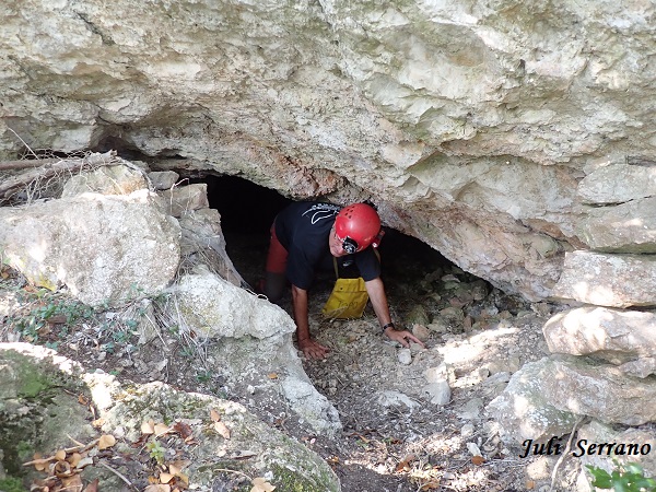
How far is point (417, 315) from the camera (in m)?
4.86
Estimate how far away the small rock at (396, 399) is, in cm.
363.5
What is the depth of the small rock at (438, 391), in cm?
363.3
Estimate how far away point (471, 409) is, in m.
3.45
